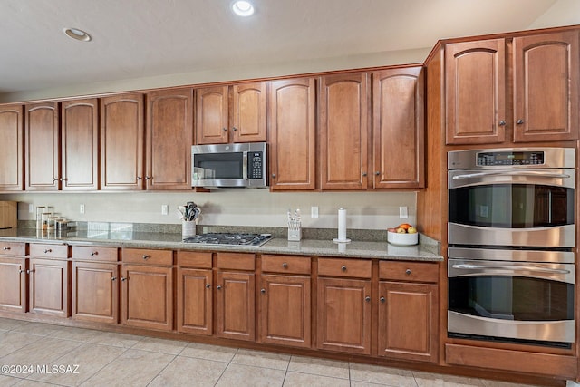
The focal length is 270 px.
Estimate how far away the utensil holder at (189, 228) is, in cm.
282.2
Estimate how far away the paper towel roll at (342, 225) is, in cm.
244.7
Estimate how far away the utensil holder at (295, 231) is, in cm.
255.1
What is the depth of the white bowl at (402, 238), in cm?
230.4
